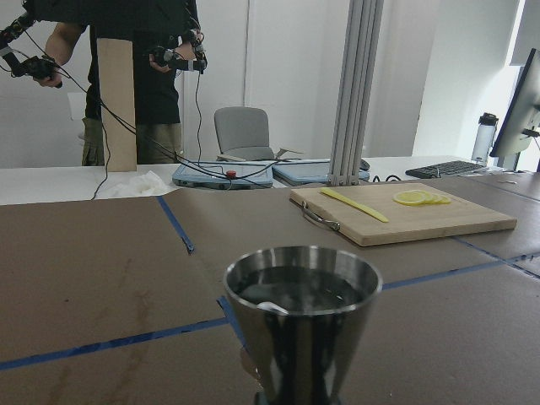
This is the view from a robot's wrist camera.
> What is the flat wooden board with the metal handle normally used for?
It is normally used as a surface for cutting food.
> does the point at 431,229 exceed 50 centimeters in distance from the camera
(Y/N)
Y
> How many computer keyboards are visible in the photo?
One keyboard.
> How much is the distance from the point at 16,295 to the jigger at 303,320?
Roughly 35.4 centimeters.
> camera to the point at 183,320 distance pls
Depth: 37.1 centimeters.
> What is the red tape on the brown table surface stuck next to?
The tape on the table is blue, not red.
